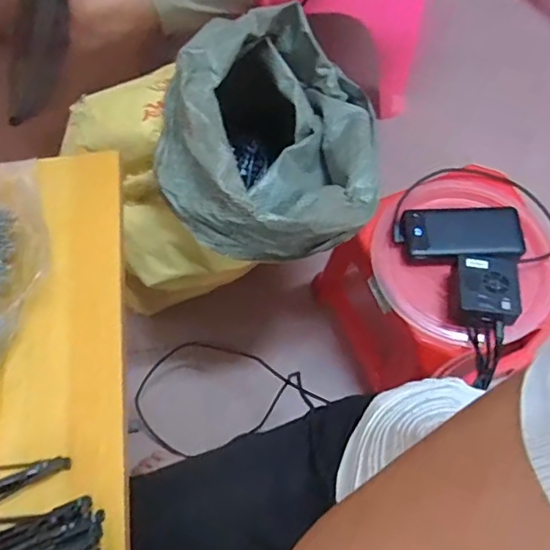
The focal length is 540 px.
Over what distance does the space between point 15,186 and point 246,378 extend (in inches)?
22.77

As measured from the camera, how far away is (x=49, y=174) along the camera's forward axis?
503 mm

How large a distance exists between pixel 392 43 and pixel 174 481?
866 mm

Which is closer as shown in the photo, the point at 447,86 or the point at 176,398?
the point at 176,398

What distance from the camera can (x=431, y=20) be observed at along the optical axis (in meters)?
1.351

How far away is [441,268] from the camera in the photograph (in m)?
0.713

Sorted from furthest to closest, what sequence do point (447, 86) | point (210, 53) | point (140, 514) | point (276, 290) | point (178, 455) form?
1. point (447, 86)
2. point (276, 290)
3. point (178, 455)
4. point (210, 53)
5. point (140, 514)

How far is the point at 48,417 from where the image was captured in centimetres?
43.5

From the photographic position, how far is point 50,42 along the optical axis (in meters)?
1.007

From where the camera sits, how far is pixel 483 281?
2.153 ft

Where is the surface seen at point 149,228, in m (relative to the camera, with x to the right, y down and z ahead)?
(-0.155, -0.057, 0.664)

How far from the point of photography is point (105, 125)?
0.684 meters

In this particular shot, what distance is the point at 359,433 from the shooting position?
439mm

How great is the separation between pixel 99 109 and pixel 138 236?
0.586ft

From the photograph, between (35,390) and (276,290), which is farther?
(276,290)

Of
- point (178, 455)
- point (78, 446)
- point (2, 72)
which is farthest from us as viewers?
point (2, 72)

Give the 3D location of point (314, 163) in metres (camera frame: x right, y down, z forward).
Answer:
(0.054, -0.152, 0.734)

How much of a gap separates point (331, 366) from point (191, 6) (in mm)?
628

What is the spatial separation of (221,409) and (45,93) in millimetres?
697

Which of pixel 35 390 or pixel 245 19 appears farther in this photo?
pixel 245 19

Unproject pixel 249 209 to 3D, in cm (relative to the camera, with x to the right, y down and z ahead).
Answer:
(-2.5, -6.4, 52.9)

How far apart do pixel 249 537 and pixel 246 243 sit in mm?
293

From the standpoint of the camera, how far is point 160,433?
2.891 feet
